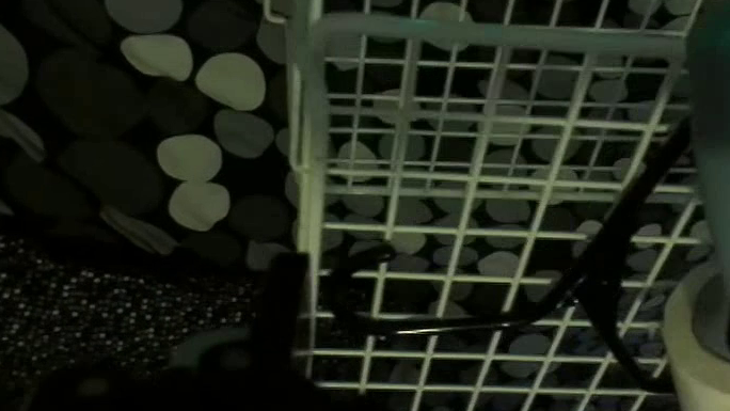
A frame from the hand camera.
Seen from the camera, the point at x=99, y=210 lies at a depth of 71.0 centimeters.
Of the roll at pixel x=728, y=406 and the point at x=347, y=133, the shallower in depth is the roll at pixel x=728, y=406.
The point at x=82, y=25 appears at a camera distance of 59.9 centimeters.
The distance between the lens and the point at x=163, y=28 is 60.6 centimeters.
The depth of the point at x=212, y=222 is 73.1 centimeters.
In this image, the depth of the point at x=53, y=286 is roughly 69.0 centimeters.
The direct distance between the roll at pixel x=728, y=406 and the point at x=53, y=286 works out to 57.5 centimeters.
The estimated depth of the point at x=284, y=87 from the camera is 65.8 centimeters.
